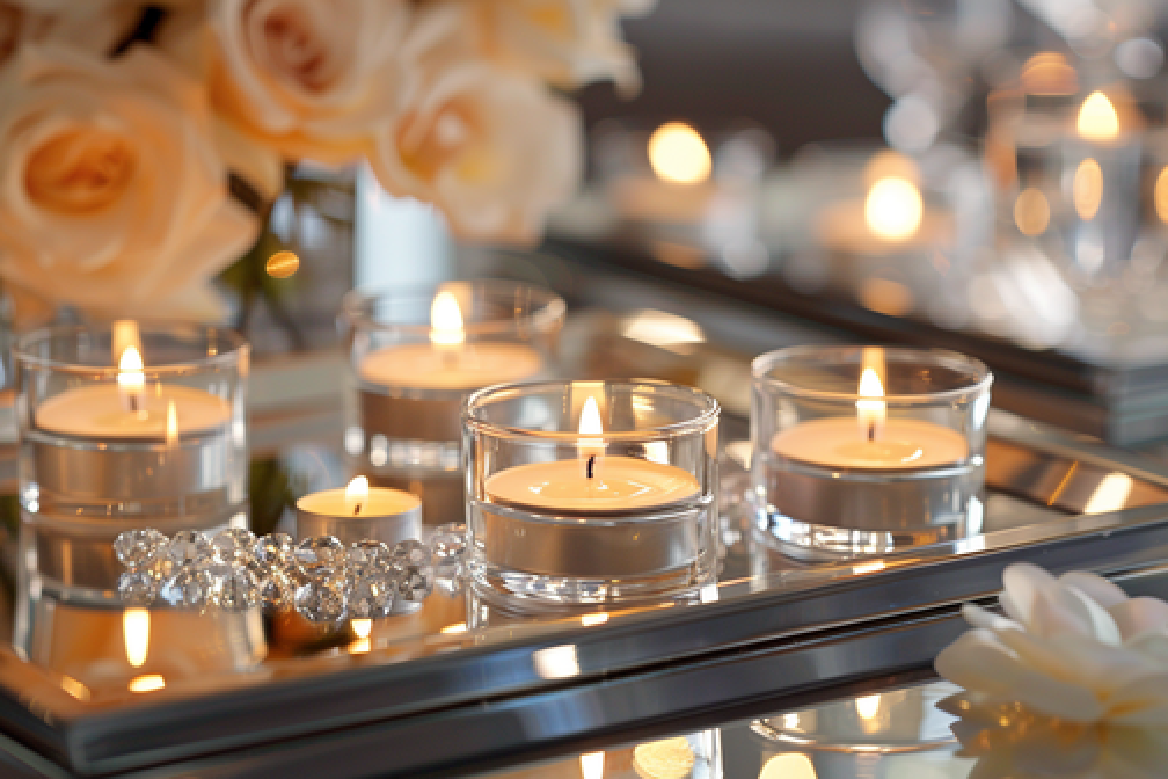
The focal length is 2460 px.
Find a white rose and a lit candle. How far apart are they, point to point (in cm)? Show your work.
White rose: pixel (1090, 654), depth ≈ 44.3 cm
Lit candle: pixel (585, 511), depth ≈ 48.2 cm
Gap across the image ≈ 9.5 cm
Depth gap = 48.2 − 44.3 = 3.9 cm
Straight-line distance = √(gap across the image² + depth gap²) = √(9.5² + 3.9²) = 10.3 cm
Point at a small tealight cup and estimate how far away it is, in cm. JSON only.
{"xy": [592, 490], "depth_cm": 49.3}
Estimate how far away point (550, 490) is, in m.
0.493
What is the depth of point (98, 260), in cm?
59.9
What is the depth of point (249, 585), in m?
0.491
